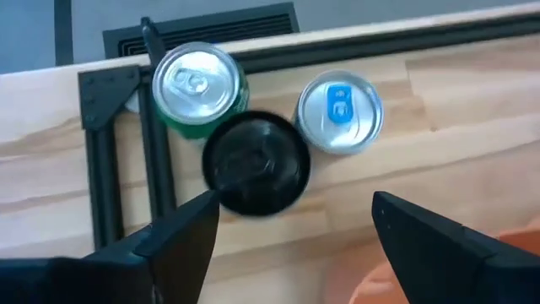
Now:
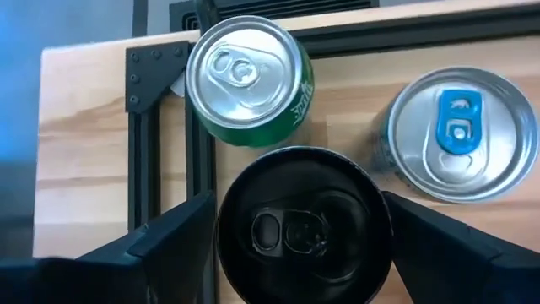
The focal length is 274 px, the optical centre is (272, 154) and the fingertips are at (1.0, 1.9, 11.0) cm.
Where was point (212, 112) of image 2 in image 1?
[176, 115]
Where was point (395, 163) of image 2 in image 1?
[306, 134]
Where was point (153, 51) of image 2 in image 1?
[105, 74]
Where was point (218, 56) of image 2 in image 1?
[177, 72]
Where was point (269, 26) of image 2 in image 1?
[213, 49]
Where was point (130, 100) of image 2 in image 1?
[86, 119]
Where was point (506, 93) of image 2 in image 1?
[363, 85]
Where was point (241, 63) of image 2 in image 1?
[195, 77]
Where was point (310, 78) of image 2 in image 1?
[246, 86]
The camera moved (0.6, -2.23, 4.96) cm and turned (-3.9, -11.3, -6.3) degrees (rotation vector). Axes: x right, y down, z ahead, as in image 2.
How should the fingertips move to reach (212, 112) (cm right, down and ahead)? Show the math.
In image 1: (176, 115)
Lens distortion: small
Corrected for the turn = (176, 115) rotated by (3.9, 11.3, 6.3) degrees = (238, 91)
Parallax in x = 238 - 212 = 26 px
Pixels from centre = 238 - 272 = -34 px
Depth = (focal length · move right - pixels from centre · move ahead) / parallax = (274 · 0.6 - (-34) · 4.96) / 26 = (164.4 - (-168.64)) / 26 = 333.04 / 26 = 12.8 cm
Right of the camera = (x - centre x) · depth / focal length = (212 - 272) · 12.8 / 274 = -2.8 cm
Down from the camera = (y - centre y) · depth / focal length = (112 - 154) · 12.8 / 274 = -2.0 cm
Offset = (right, down, depth) - fingertips = (-2.8, -2.0, 12.8) - (1.0, 1.9, 11.0) = (-3.8, -3.9, 1.8) cm
Is that point where the fingertips would close? no
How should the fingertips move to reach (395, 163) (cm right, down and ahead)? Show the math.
In image 1: (306, 134)
Lens distortion: small
Corrected for the turn = (306, 134) rotated by (3.9, 11.3, 6.3) degrees = (367, 121)
Parallax in y = 121 - 163 = -42 px
Pixels from centre = 121 - 154 = -33 px
Depth = (focal length · move down - pixels from centre · move ahead) / parallax = (274 · (-2.23) - (-33) · 4.96) / (-42) = (-611.02 - (-163.68)) / (-42) = -447.34 / (-42) = 10.7 cm
Right of the camera = (x - centre x) · depth / focal length = (395 - 272) · 10.7 / 274 = 4.8 cm
Down from the camera = (y - centre y) · depth / focal length = (163 - 154) · 10.7 / 274 = 0.4 cm
Offset = (right, down, depth) - fingertips = (4.8, 0.4, 10.7) - (1.0, 1.9, 11.0) = (3.8, -1.5, -0.3) cm
Is that point where the fingertips would close? maybe
